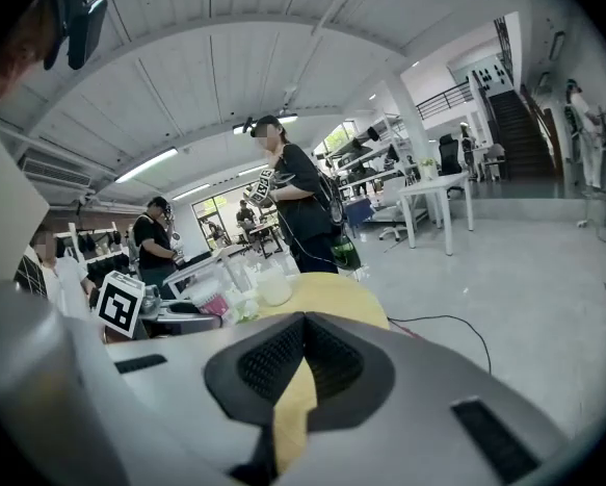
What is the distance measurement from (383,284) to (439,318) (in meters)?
0.63

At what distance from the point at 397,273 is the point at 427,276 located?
0.31 m

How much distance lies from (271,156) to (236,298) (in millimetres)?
846

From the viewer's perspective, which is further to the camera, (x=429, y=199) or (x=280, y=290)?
(x=429, y=199)

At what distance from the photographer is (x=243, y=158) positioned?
160.07 inches

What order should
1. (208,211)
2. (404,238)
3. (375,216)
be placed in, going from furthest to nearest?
(208,211) → (375,216) → (404,238)

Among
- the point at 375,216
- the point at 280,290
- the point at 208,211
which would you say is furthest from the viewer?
the point at 208,211

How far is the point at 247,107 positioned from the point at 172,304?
3.14 metres

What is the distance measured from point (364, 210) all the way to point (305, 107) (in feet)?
8.21

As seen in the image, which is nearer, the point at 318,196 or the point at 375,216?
the point at 318,196

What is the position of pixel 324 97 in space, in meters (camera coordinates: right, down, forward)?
(0.427, -2.931, 2.434)

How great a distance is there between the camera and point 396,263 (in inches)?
63.77

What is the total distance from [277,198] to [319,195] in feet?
0.80

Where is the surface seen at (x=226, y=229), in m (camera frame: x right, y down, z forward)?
(-2.290, -0.391, 4.394)

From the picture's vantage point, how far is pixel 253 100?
1957 mm

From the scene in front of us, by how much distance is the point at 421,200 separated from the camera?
7.508ft

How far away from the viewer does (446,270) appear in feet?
3.79

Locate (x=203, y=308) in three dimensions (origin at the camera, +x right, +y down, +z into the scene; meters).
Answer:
(-0.163, 0.108, 0.223)

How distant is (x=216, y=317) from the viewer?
217 millimetres

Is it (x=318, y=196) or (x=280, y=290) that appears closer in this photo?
(x=280, y=290)

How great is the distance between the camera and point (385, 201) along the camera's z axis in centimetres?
227.6

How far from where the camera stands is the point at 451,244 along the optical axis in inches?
49.64

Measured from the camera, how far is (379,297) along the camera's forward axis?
1.28 meters
